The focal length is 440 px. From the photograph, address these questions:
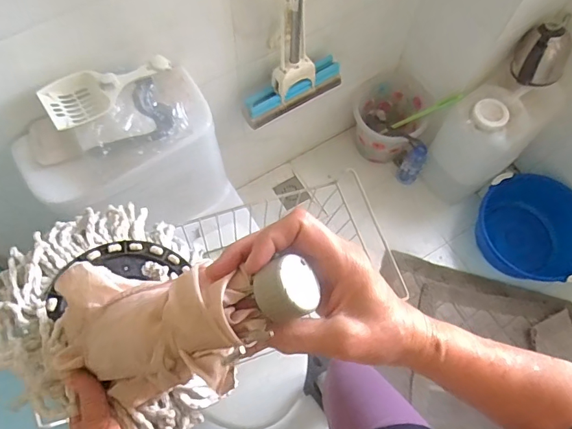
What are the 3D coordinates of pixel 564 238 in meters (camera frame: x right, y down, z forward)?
(0.902, 0.077, 1.420)

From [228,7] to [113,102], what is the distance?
12.20 inches

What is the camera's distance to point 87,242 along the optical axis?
0.48 meters

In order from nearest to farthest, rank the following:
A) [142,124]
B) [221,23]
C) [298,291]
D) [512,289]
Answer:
[298,291], [142,124], [221,23], [512,289]

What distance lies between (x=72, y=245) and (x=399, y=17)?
45.61 inches

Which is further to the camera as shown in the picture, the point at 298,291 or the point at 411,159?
the point at 411,159

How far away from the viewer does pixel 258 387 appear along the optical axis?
0.90 m

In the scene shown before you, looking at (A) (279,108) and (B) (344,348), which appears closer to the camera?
(B) (344,348)

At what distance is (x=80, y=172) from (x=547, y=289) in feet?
4.97

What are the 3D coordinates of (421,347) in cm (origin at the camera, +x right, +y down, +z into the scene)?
(9.5, 9.3, 30.8)

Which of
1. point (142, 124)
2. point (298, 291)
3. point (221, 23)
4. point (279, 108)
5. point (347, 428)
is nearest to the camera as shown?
point (298, 291)

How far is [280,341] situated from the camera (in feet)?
0.92

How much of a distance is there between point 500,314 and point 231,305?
1.31 metres

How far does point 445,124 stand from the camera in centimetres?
130.4

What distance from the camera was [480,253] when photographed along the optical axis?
4.870ft

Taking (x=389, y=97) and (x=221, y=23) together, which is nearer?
(x=221, y=23)

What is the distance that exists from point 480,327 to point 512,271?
0.751ft

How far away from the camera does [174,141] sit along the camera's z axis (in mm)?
807

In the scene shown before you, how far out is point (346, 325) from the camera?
0.28m

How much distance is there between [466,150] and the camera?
1306 millimetres

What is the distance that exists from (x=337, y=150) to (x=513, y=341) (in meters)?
0.85

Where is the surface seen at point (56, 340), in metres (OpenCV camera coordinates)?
(-0.211, 0.116, 0.402)

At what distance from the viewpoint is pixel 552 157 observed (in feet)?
4.71
